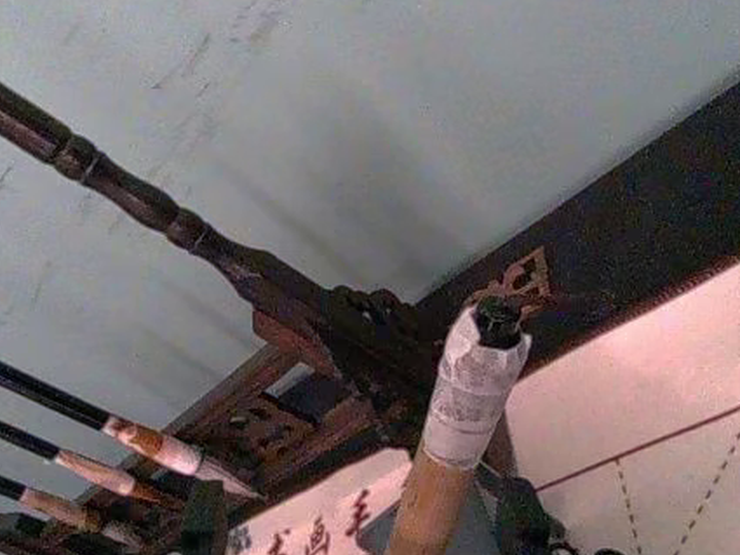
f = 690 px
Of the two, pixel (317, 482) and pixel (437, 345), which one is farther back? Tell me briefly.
The farther one is pixel (317, 482).
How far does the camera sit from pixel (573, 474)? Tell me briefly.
Approximately 0.261 m.
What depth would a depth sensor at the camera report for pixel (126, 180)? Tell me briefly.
I'd estimate 0.211 m.
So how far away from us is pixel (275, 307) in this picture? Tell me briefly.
Its depth is about 0.240 m.
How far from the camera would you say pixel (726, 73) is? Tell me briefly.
That's 0.307 m.
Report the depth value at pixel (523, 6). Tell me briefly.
Looks like 0.288 m.
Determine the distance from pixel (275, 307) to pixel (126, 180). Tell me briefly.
approx 0.066 m
